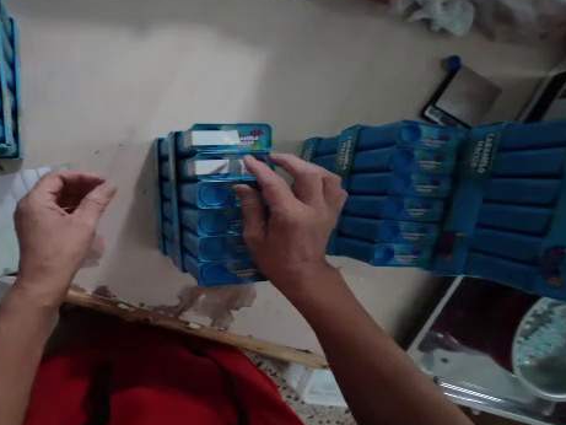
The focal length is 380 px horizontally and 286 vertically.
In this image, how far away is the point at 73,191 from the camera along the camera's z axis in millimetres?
332

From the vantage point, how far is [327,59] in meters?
0.63

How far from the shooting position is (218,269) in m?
0.39

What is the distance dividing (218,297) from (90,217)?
1.197 feet

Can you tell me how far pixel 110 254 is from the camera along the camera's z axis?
0.52m

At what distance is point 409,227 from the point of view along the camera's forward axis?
0.49 meters

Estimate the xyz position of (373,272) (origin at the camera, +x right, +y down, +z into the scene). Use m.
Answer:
(0.148, 0.142, 0.741)

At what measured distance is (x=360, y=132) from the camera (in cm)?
51.2

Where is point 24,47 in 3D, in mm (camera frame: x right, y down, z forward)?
(-312, -271, 416)

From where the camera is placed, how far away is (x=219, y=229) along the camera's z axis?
1.236 feet

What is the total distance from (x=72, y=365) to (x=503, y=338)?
73.9cm

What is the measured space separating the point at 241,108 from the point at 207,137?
0.811 feet

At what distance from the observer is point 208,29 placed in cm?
53.4

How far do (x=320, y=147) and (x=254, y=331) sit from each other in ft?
1.33

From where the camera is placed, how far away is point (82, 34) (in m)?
0.45

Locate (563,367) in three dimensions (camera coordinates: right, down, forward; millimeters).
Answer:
(503, 388, 874)
